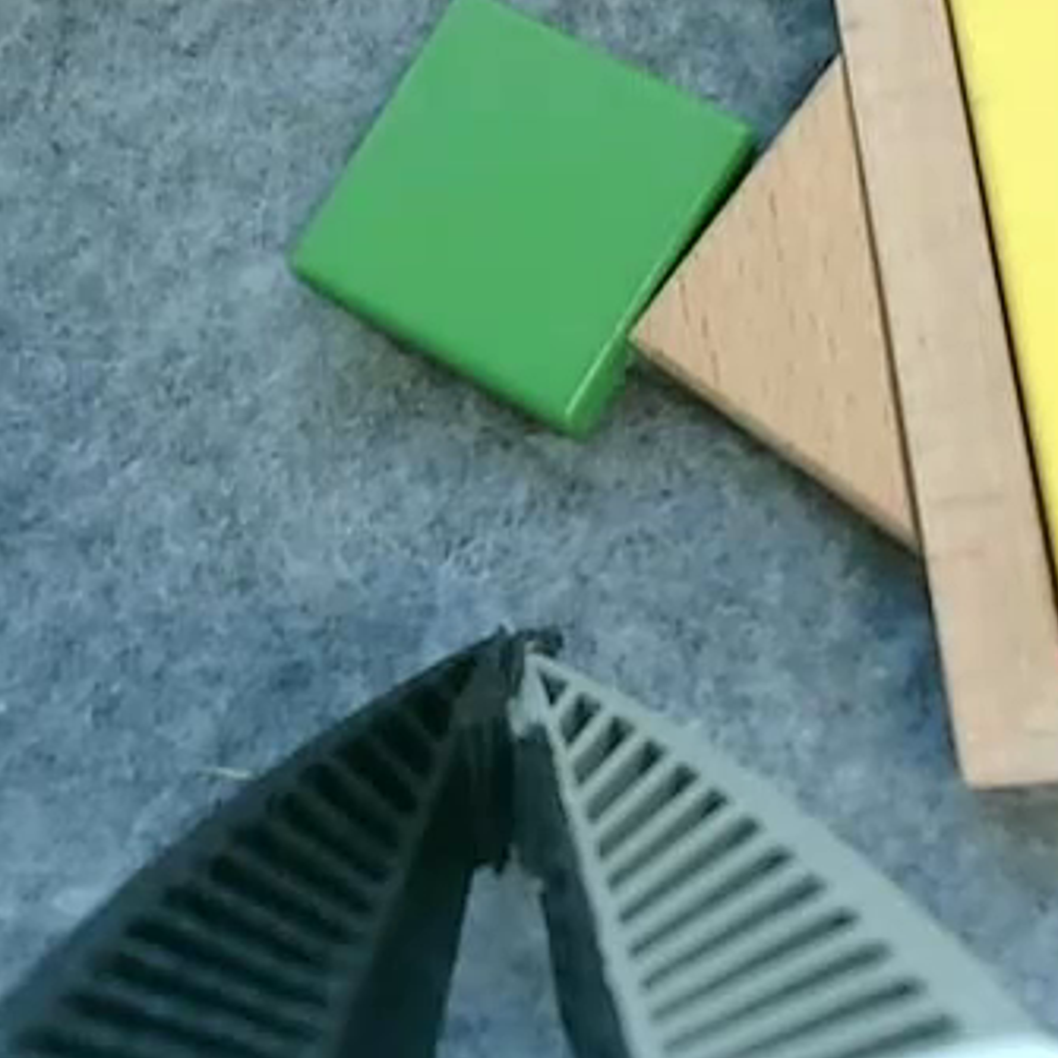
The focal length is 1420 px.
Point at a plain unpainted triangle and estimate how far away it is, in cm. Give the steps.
Pixel: (794, 307)
Endpoints: (632, 340), (879, 302)
Size in pixels = sqrt((879 - 632)^2 + (340 - 302)^2) = 250 px
Physical size: about 2.4 cm
Depth = focal length * physical size / size in pixels = 1420 * 2.4 / 250 = 13.6 cm
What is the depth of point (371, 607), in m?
0.154
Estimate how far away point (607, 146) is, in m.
0.144
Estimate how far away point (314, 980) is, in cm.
9.1
